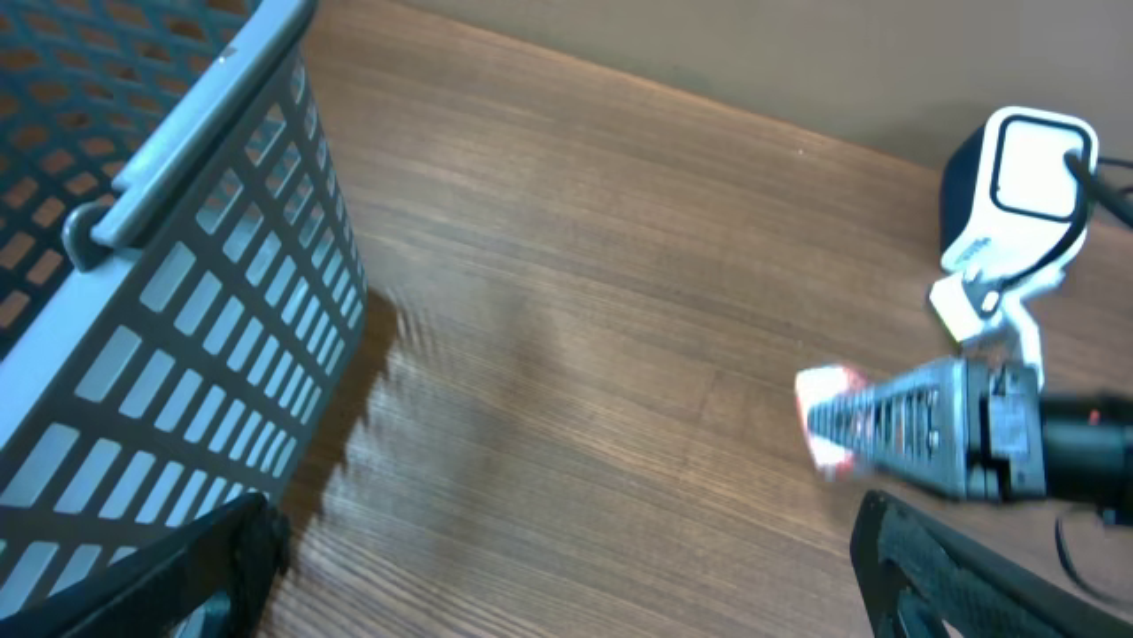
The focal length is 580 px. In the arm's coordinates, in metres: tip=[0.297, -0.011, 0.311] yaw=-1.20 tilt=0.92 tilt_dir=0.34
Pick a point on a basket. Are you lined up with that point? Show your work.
Basket: at (183, 277)
Where the gripper would land if it went straight down: (544, 585)
Error right in the image ~ -0.143 m
Error up in the image ~ 0.098 m
Image right, in the arm's axes = (cos(yaw), sin(yaw)) = (cos(-1.20), sin(-1.20)) = (0.362, -0.932)
Image up, in the arm's axes = (-sin(yaw), cos(yaw)) = (0.932, 0.362)
Move = error right * image right + error up * image up = -0.143 * (0.362, -0.932) + 0.098 * (0.932, 0.362) = (0.040, 0.169) m
Target = tip + move = (0.297, -0.011) + (0.040, 0.169) = (0.337, 0.158) m
Distance to move = sqrt(0.040**2 + 0.169**2) = 0.174 m
Lined up (within 0.02 m)? 0.174 >= 0.02, so no
